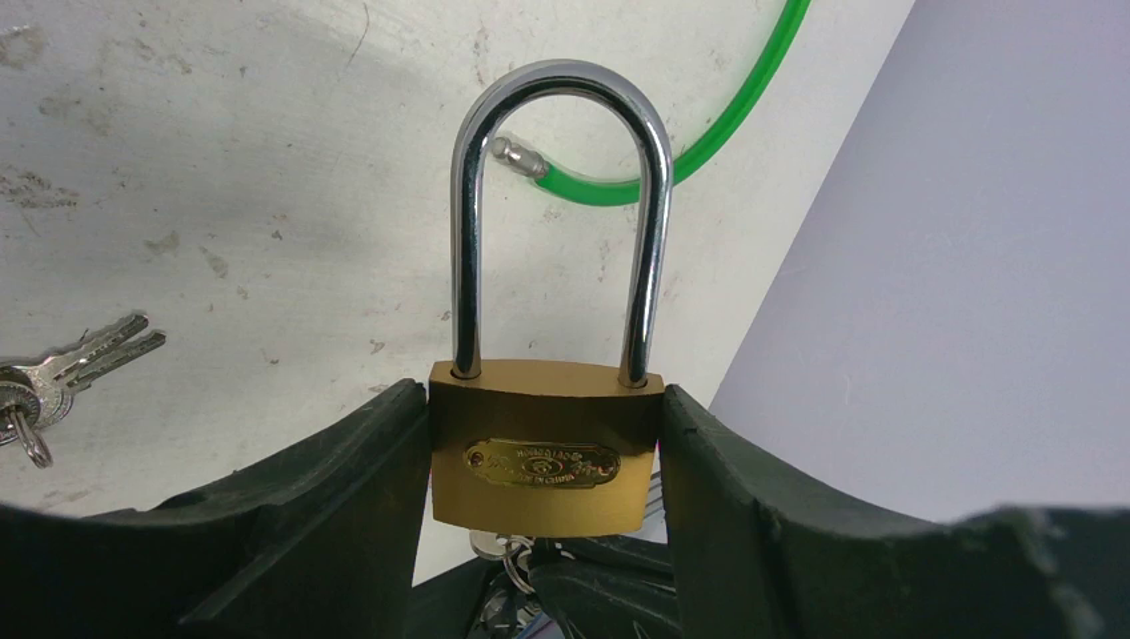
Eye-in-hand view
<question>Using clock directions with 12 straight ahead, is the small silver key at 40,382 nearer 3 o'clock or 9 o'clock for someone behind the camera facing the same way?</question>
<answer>9 o'clock</answer>
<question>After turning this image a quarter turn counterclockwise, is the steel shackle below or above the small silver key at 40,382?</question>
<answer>above</answer>
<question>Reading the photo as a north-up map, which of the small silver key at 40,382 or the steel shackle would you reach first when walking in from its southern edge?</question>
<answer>the small silver key</answer>
